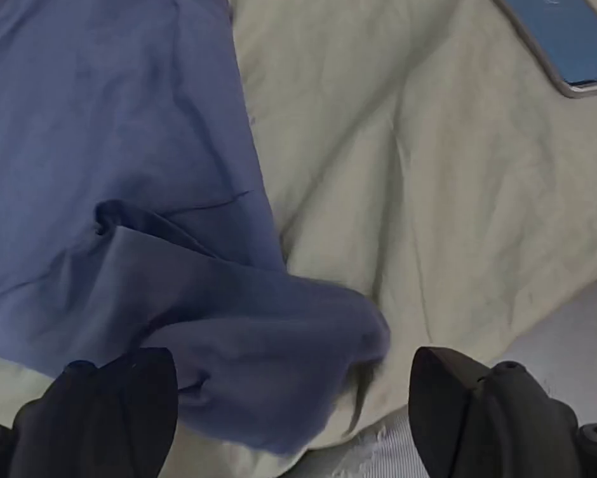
Is pixel (498, 83) more distant from the camera than 8 centimetres? Yes.
Is pixel (248, 240) more distant from the camera than 8 centimetres? Yes.
Is pixel (207, 208) more distant from the camera than 30 centimetres? No.
Is pixel (395, 471) more distant from the camera than 10 centimetres? Yes.
Is pixel (583, 310) more distant from the camera than 24 centimetres? No.
